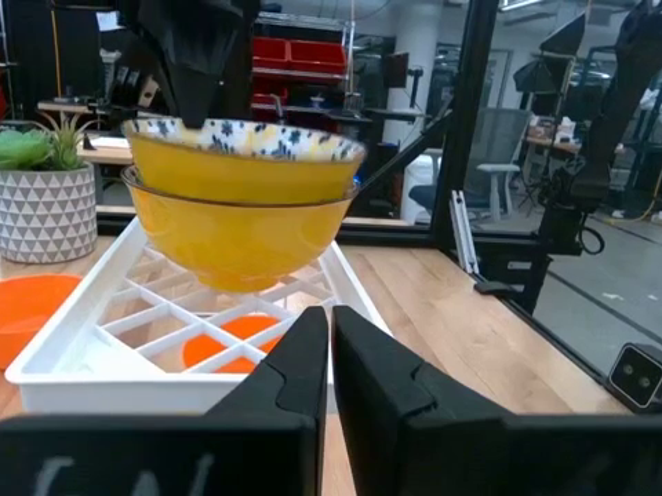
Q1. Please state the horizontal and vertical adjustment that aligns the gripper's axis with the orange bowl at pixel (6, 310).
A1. Left by 0.288 m / down by 0.145 m

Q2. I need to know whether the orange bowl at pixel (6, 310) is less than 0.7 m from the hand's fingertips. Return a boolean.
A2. True

